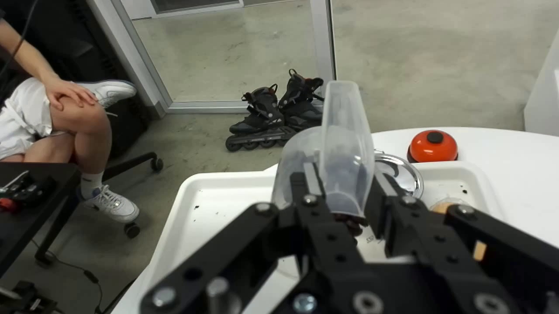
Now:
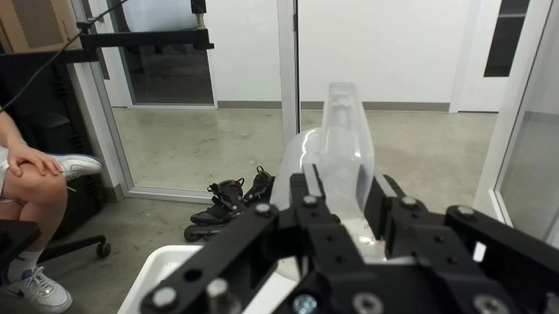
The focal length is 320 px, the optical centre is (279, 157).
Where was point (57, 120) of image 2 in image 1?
[82, 47]
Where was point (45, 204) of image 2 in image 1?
[91, 133]
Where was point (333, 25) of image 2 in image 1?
out of view
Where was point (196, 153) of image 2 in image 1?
[227, 61]
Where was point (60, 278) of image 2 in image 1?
[126, 191]
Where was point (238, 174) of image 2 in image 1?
[271, 79]
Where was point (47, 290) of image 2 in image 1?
[116, 203]
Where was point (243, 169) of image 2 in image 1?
[277, 73]
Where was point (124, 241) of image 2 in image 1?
[173, 155]
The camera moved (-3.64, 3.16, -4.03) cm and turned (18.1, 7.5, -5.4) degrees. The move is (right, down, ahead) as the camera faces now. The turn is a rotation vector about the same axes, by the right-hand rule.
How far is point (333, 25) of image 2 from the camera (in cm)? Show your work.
Same point in image 1: out of view, so can't triangulate
Estimated depth ≈ 296.7 cm
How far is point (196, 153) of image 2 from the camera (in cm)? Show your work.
Same point in image 1: (227, 61)
Lens distortion: small
Corrected for the turn = (227, 61) rotated by (-18.1, -7.5, 5.4) degrees = (190, 157)
Shift in x = 190 - 196 = -6 px, too small to triangulate
Estimated depth ≈ 265.9 cm
